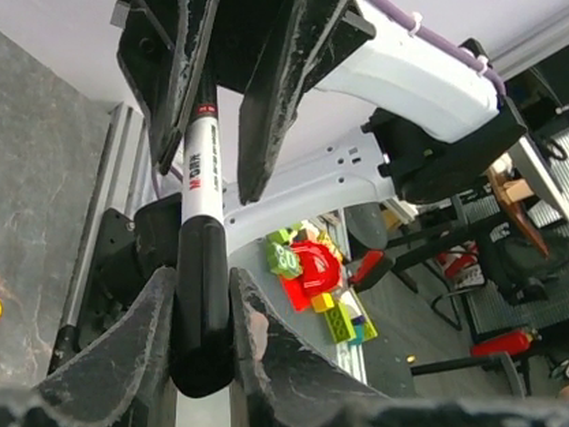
- camera depth of the spot at (x=418, y=232) (centimeters): 412.1
- depth reading for the spot at (x=265, y=201) (centimeters): 57.3
- distance camera to the spot at (x=105, y=292) (centimeters): 62.9
- estimated 3D distance, the spot at (x=472, y=208) to the spot at (x=418, y=232) (centimeters): 40.8
- the spot at (x=542, y=64) vs the spot at (x=266, y=206) farther: spot at (x=542, y=64)
- the spot at (x=472, y=208) range from camera (centimeters): 416.9
- the spot at (x=352, y=307) depth estimate (centimeters): 107.3
